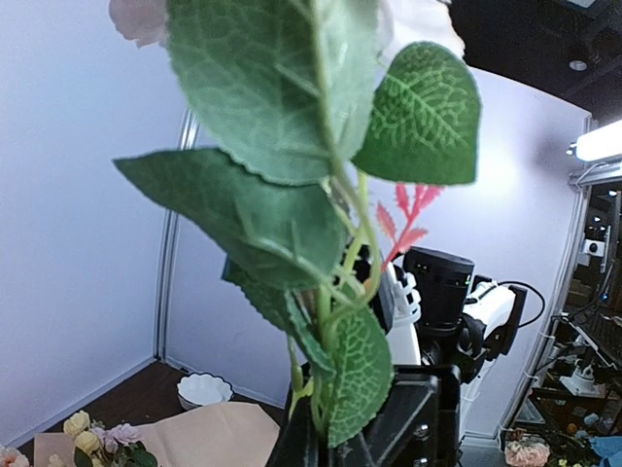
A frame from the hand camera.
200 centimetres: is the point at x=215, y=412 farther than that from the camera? No
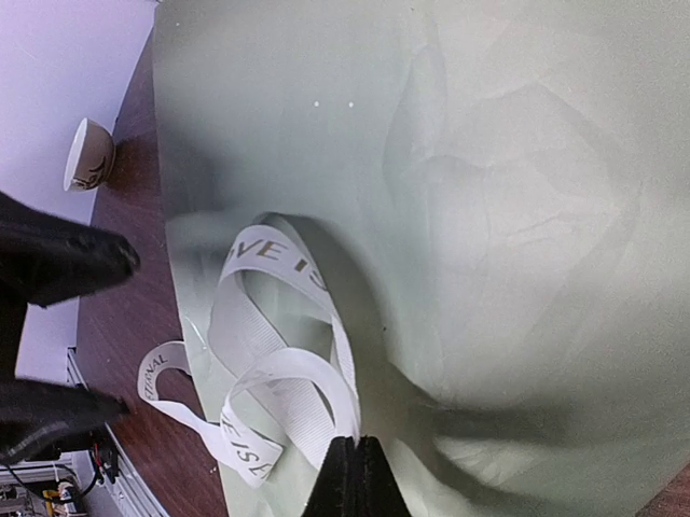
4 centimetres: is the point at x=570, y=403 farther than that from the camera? Yes
